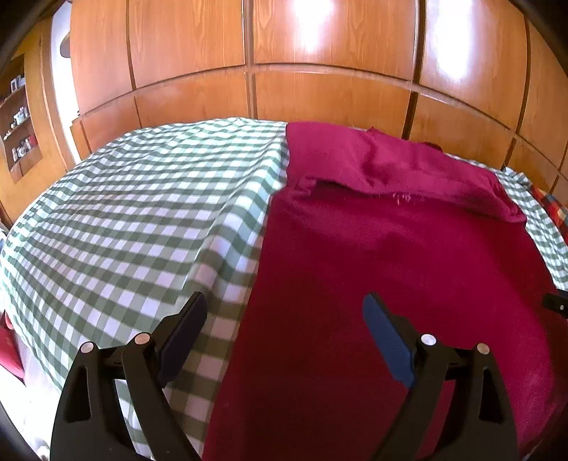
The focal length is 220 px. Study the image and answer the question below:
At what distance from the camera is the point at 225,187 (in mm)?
264

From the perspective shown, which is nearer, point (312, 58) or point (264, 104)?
point (312, 58)

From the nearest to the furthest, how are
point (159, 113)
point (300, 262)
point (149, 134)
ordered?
1. point (300, 262)
2. point (149, 134)
3. point (159, 113)

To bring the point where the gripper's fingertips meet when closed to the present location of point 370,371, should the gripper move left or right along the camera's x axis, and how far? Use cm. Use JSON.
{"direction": "right", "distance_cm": 5.3}

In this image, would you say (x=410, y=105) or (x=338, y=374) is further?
(x=410, y=105)

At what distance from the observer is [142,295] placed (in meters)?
0.149

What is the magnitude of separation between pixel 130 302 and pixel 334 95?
54.1cm

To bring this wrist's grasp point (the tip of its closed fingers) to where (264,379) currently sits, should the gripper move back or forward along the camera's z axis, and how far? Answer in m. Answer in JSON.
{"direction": "back", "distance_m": 0.024}

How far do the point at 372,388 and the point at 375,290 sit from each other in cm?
7.2

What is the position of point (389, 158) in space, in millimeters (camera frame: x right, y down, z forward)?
(135, -101, 241)

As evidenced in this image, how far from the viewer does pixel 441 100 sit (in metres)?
0.349

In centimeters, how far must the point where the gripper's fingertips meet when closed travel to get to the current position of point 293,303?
1.8

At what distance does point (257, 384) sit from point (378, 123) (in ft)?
1.844

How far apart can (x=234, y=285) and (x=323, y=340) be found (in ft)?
0.253

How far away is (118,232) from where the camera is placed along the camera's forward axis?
20.7 centimetres

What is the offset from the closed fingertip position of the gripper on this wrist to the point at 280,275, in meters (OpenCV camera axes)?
(-0.002, -0.007, 0.031)

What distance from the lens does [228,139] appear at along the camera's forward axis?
0.373 metres

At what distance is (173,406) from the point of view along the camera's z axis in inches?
3.54

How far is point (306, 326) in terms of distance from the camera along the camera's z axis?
0.433 ft

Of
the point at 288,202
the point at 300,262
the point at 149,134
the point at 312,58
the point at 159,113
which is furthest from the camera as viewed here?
the point at 159,113

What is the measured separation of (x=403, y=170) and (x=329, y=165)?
0.090m

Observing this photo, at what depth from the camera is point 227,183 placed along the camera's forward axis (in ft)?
0.883

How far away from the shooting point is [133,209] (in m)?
0.240

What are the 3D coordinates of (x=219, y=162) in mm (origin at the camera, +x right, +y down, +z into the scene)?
(-99, -116, 313)

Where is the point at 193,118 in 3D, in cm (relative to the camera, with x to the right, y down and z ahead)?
(-25.5, -33.7, 50.9)

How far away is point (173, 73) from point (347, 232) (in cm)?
61.1
